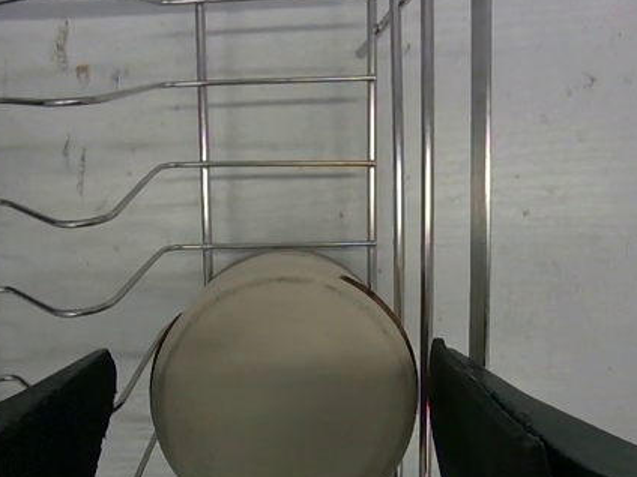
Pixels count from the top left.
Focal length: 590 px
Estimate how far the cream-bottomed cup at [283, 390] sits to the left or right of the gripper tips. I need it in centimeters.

0.4 cm right

